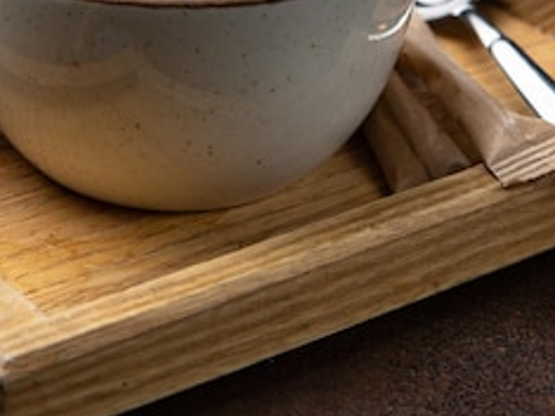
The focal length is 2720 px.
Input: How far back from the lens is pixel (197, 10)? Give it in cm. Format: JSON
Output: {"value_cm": 56.9}
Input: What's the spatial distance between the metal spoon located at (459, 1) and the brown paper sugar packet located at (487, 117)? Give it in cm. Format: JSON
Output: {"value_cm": 8.2}
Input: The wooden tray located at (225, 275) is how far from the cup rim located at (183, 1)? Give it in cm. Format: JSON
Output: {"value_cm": 5.8}
